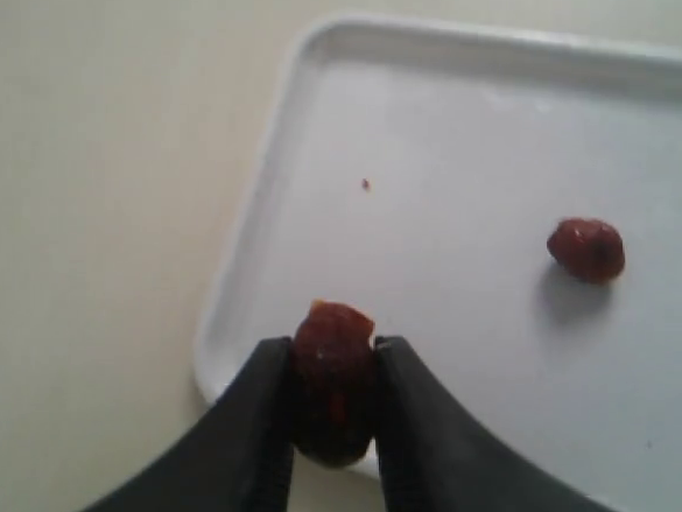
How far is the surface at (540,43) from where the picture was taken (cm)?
Depth: 26.2 cm.
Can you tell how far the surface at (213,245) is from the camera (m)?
It's about 0.272 m away.
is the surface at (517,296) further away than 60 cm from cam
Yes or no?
no
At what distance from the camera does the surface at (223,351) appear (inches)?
9.8 in.
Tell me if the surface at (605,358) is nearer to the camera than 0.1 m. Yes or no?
no
